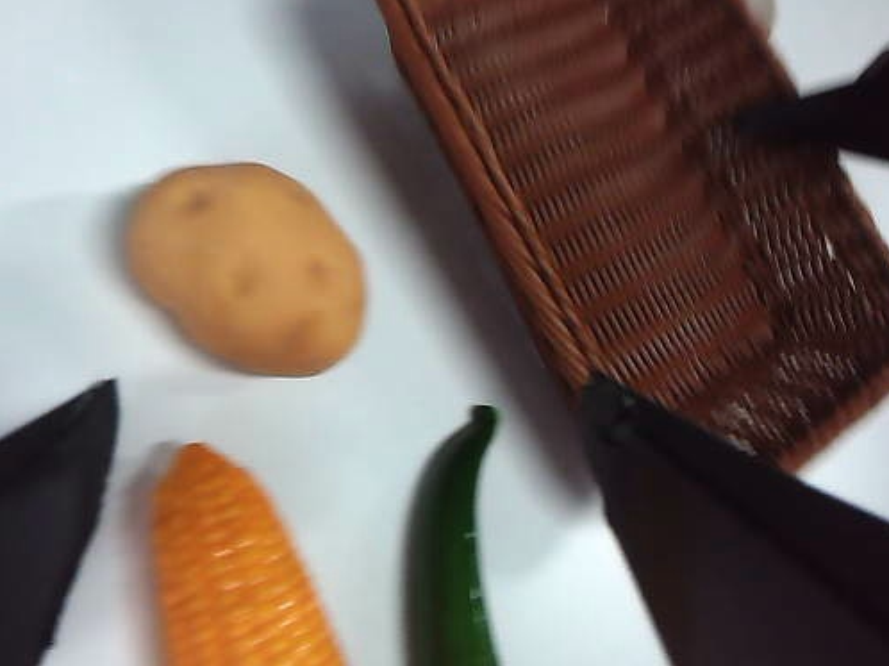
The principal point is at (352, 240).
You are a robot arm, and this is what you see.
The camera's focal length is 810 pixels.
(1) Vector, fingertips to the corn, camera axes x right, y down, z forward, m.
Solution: -0.033, 0.066, 0.095
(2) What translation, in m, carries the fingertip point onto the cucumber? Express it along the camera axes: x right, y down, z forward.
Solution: 0.034, 0.086, 0.151
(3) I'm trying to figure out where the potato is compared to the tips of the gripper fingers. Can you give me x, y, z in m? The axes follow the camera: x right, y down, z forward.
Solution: -0.034, -0.018, 0.132
